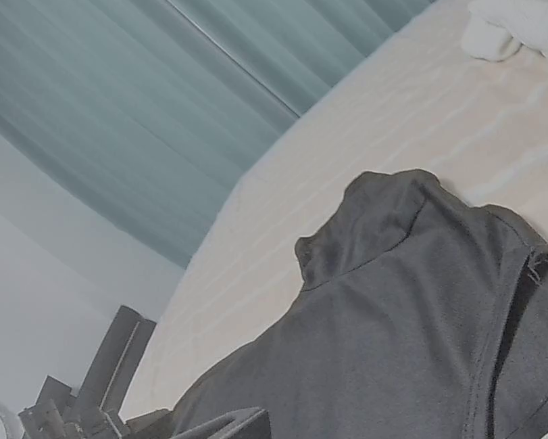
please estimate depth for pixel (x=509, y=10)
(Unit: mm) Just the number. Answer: 258
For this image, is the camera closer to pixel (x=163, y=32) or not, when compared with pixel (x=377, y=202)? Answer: No.
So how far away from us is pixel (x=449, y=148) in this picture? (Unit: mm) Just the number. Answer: 295
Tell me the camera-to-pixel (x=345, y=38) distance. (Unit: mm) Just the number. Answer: 1387
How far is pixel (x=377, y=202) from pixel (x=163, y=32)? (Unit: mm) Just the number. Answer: 1685
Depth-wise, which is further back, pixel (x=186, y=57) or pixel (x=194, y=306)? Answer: pixel (x=186, y=57)
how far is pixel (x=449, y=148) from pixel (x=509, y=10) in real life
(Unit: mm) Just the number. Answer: 156
